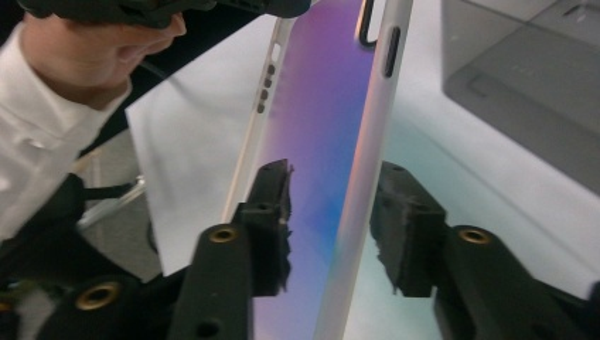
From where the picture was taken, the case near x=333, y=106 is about 0.115 m away.
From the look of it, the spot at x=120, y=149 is 1.805 m from the camera.
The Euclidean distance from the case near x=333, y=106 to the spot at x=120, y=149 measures 2.000 m.
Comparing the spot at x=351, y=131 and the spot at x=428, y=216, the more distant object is the spot at x=351, y=131.
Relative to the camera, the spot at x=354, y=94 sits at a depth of 0.106 m.
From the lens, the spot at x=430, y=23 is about 0.333 m away.
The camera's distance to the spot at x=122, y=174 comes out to 1.664 m.
